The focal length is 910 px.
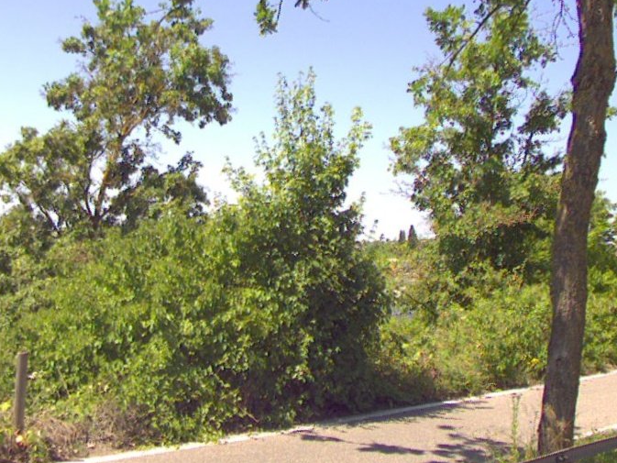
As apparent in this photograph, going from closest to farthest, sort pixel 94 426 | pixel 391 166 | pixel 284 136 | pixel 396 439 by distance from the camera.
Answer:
1. pixel 94 426
2. pixel 396 439
3. pixel 284 136
4. pixel 391 166

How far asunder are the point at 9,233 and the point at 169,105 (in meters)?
3.61

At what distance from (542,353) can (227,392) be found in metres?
6.70

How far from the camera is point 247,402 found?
326 inches

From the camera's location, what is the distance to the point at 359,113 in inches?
400

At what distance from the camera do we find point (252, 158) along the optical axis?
30.6ft

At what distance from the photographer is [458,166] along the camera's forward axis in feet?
60.5

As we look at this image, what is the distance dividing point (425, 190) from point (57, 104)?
23.0 ft

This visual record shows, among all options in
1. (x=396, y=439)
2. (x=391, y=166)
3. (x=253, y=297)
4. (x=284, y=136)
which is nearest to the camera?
(x=396, y=439)

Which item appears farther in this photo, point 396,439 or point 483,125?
point 483,125

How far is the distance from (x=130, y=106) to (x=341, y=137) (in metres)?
7.63

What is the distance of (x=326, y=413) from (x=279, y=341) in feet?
3.17

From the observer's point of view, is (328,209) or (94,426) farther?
(328,209)

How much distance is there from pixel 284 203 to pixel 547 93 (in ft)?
39.2

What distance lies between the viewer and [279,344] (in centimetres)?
852

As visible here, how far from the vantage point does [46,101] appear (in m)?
16.7

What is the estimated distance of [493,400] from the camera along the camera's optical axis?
1067cm

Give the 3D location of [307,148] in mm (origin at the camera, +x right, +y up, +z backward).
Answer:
(-32, 837, -9823)

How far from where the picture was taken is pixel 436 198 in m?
17.6

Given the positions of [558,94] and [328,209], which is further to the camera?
[558,94]

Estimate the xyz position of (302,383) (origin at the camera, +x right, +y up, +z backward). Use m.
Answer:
(-0.07, -1.49, -9.29)

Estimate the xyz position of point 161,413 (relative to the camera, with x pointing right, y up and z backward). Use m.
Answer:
(-1.18, -1.42, -7.22)

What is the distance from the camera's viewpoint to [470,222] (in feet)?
59.6
